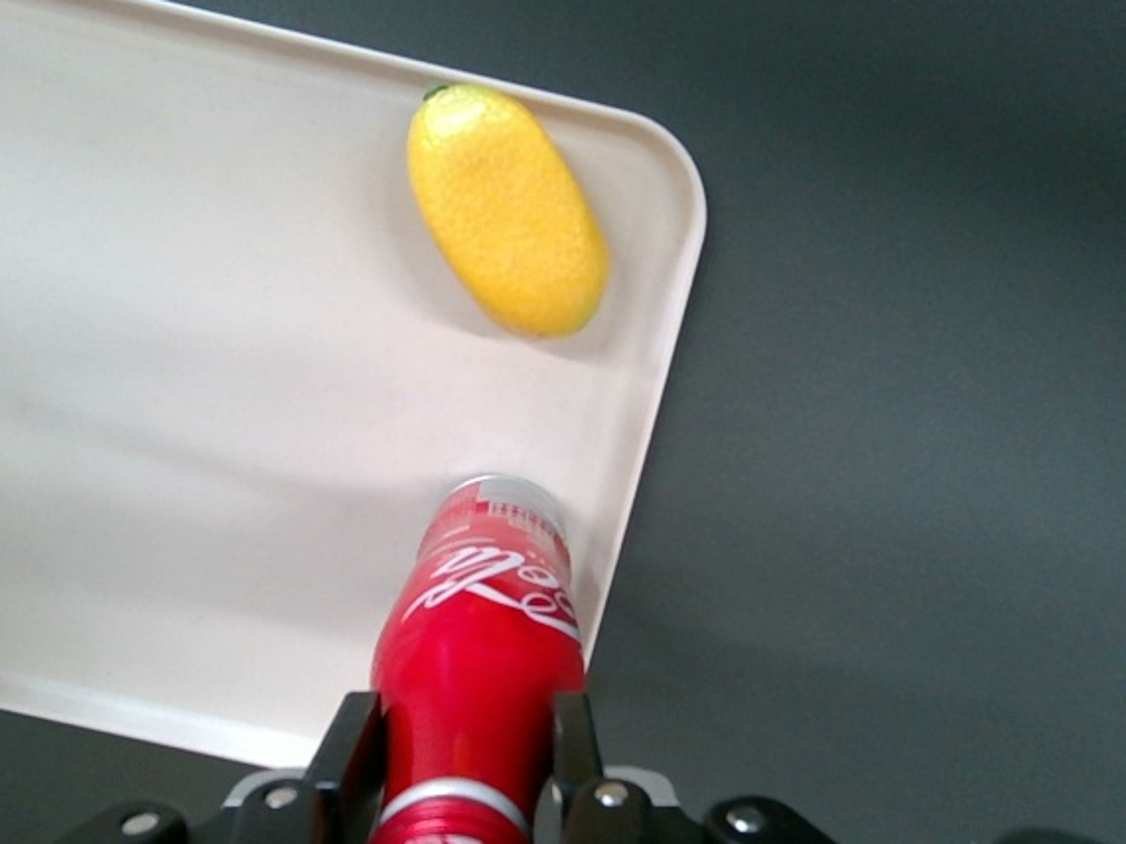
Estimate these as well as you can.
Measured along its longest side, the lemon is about 8.4cm.
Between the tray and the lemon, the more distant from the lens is the tray.
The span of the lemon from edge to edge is 4.4cm.
